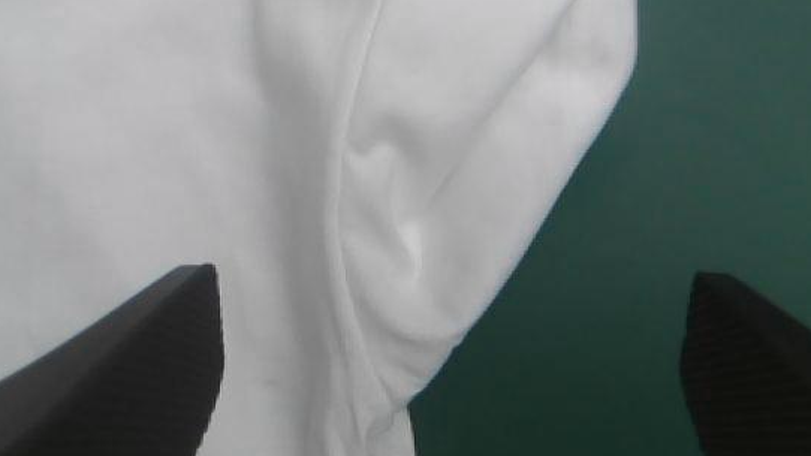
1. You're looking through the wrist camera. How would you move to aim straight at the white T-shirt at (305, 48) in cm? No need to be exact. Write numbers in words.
Left by four centimetres, then up by two centimetres
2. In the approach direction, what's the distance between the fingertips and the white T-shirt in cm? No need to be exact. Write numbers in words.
Nine centimetres
